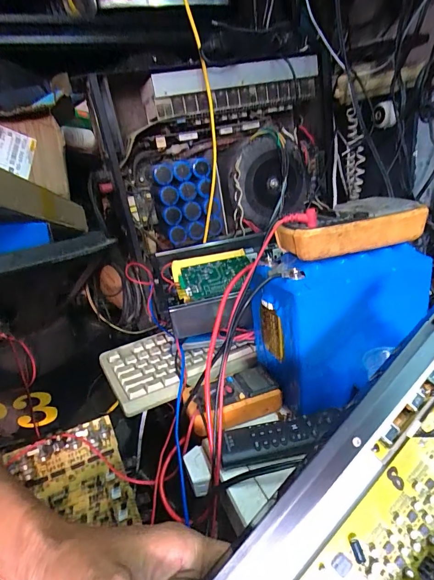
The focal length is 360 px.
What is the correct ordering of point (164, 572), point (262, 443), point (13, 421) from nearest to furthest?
point (164, 572)
point (262, 443)
point (13, 421)

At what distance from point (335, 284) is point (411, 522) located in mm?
211

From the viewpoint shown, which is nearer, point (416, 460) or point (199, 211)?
point (416, 460)

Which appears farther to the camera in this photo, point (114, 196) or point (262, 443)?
point (114, 196)

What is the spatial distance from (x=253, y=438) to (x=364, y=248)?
0.783ft

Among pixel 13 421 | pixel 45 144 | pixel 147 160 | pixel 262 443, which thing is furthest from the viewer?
pixel 147 160

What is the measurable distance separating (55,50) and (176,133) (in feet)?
1.038

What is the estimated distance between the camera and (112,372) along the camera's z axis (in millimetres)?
518

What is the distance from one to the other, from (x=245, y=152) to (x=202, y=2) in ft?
1.522

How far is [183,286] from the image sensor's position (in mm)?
550

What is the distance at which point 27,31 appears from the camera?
2.283 ft

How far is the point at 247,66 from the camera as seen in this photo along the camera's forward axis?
63.5 centimetres

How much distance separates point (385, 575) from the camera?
8.86 inches

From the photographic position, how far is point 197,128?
0.657 m

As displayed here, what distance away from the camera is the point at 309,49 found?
0.644 metres

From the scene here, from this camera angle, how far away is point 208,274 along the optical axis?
1.832 feet

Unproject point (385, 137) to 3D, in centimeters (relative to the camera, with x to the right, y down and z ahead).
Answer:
(31.4, -28.4, 67.2)

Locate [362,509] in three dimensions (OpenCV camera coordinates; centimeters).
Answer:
(9.8, 14.8, 24.2)

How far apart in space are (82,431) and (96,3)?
0.931 m

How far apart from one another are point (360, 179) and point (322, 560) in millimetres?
591

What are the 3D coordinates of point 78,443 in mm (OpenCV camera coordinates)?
(-206, 227, 535)

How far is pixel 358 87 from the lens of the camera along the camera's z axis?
596 millimetres

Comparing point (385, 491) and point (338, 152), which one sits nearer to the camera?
point (385, 491)
